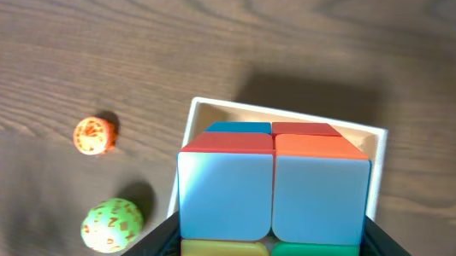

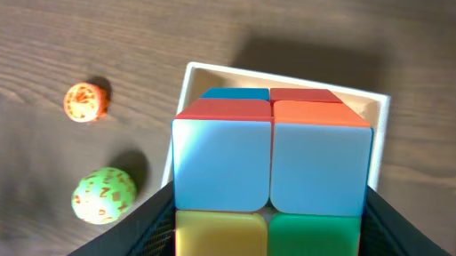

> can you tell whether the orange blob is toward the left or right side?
Left
